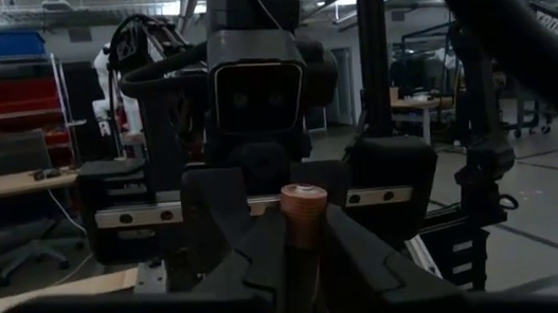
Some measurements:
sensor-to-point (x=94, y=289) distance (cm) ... 59
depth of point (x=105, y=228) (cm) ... 17
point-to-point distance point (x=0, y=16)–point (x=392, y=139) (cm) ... 555
